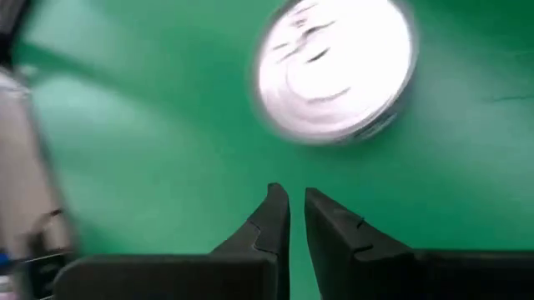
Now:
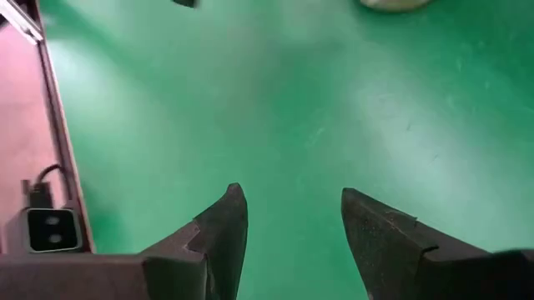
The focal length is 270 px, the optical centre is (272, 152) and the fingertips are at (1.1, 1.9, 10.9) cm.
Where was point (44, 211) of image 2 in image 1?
[43, 259]
